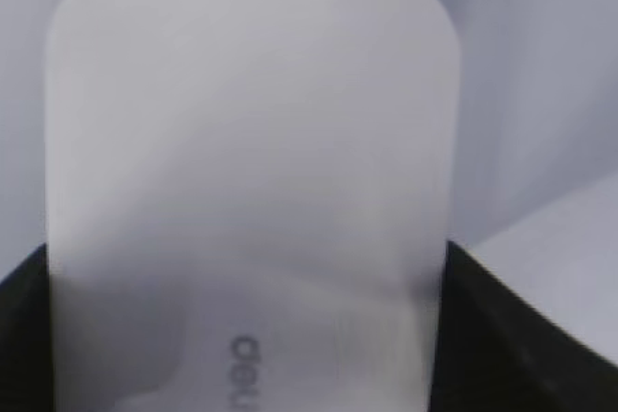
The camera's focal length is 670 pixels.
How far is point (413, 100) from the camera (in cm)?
9.5
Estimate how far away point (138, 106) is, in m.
0.095
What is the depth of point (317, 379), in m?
0.104
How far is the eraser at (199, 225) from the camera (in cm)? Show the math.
True size ≈ 5.9 cm
Opposite edges: (47, 225), (446, 225)
Size in the image = 446 - 47 = 399 px
Depth = focal length * true size / size in the image = 670 * 5.9 / 399 = 9.9 cm
